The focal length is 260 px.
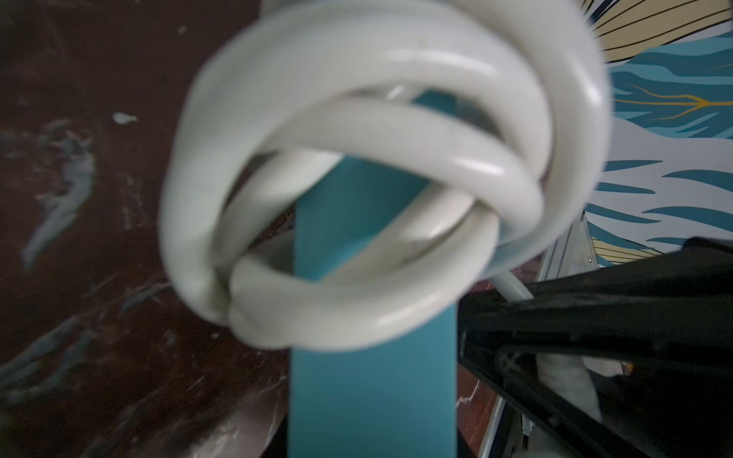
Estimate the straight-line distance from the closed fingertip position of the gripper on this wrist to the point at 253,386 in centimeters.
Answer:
4.9

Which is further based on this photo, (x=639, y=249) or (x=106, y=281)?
(x=639, y=249)

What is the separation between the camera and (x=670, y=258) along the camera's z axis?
0.280 ft

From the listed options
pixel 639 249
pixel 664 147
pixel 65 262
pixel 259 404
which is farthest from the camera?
pixel 639 249

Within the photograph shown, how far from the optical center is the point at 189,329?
93 mm

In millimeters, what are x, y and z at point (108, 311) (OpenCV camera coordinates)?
(-81, 25, 81)

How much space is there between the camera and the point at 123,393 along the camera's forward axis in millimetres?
82

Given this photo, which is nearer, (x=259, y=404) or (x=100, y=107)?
(x=100, y=107)

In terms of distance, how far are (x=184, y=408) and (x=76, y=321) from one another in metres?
0.044

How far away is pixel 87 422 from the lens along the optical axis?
7.7 cm

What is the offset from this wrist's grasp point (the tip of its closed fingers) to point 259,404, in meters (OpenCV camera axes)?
(-0.045, 0.019, 0.012)

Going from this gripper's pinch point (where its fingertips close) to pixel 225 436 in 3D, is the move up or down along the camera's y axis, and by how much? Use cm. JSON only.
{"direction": "down", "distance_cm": 2.5}

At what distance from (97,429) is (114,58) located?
109 mm

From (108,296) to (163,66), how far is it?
0.075 meters

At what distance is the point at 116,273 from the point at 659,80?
1.616 feet

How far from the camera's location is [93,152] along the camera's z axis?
0.079m

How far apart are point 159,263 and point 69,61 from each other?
62mm

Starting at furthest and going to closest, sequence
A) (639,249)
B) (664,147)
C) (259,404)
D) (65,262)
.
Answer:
1. (639,249)
2. (664,147)
3. (259,404)
4. (65,262)

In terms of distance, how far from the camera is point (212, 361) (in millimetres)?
97

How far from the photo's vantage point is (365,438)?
1.99 inches

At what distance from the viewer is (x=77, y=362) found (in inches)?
3.00

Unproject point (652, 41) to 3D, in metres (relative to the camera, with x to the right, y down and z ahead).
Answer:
(0.308, -0.189, 0.275)

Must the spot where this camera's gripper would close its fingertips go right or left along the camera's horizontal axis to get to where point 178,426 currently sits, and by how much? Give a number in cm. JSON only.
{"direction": "left", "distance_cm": 6.6}

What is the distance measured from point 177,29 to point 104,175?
56 millimetres

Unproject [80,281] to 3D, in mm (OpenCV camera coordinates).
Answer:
(-86, 15, 77)

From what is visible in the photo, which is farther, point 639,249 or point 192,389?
point 639,249

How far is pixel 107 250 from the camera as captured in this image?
81mm
